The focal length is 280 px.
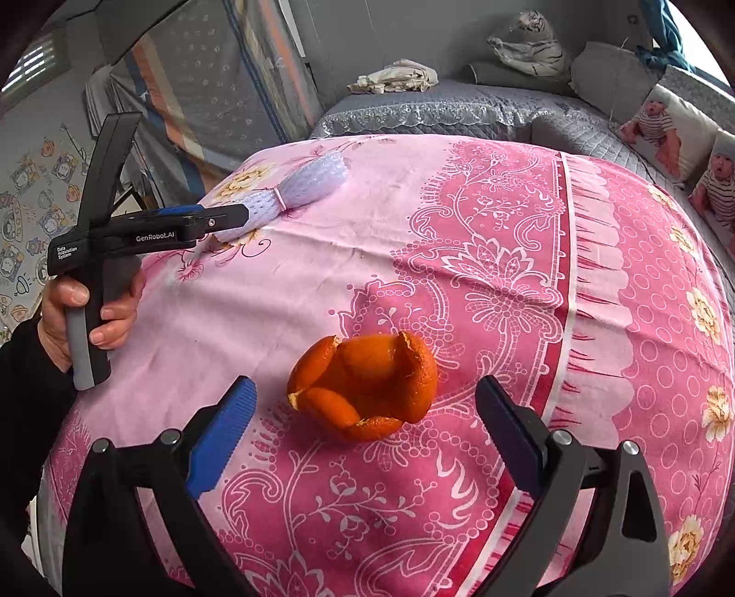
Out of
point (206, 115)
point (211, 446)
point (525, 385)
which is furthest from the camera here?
point (206, 115)

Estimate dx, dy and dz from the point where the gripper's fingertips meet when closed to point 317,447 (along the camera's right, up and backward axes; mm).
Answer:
(-28, -42, -3)

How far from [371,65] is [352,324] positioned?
2137mm

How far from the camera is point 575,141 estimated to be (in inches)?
23.15

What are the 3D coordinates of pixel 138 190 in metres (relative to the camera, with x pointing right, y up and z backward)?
(-2.202, 1.041, -1.902)

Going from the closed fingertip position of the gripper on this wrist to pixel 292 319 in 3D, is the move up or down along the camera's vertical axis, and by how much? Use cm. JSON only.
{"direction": "up", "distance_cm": 2.2}

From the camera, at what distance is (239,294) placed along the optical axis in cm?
21.4

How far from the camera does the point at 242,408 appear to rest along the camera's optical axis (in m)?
0.097

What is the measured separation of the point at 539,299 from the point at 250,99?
1.911 metres

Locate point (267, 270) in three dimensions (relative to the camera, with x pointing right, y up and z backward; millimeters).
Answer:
(-83, 23, -225)

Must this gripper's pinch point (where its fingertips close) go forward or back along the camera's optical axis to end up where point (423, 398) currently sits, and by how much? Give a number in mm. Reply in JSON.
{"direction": "back", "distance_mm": 19}

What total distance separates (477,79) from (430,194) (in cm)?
170.1

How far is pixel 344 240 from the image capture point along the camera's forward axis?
8.90 inches

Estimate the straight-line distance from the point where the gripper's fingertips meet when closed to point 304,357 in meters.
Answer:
0.032

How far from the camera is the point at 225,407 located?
8.5cm

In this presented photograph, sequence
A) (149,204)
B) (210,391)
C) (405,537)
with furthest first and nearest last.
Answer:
(149,204) > (210,391) > (405,537)

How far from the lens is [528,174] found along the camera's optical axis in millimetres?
229

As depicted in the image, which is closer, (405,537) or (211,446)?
(211,446)

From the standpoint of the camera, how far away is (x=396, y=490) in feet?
0.362

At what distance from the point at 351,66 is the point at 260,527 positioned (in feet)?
7.511

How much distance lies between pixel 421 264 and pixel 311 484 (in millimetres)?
153

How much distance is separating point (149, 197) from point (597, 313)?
3.026 meters

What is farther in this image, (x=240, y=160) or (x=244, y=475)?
(x=240, y=160)

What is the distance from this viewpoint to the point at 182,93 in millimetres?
1245

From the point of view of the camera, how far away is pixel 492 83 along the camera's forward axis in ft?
3.990

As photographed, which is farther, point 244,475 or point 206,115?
point 206,115

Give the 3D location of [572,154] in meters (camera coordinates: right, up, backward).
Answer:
(0.614, 0.433, -0.597)
